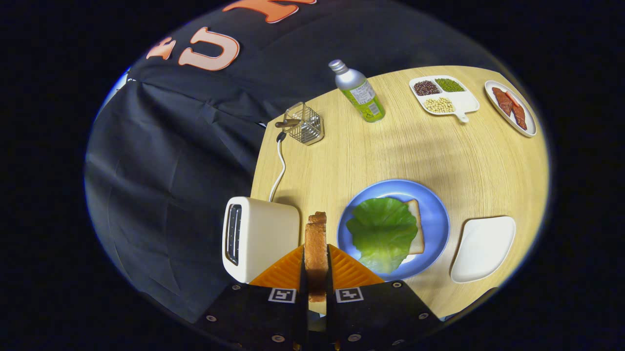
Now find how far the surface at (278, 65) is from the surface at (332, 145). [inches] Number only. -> 17.7
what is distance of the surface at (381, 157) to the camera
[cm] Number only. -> 32.0
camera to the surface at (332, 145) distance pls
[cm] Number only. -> 42.0
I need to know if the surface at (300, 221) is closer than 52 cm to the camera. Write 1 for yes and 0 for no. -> 1
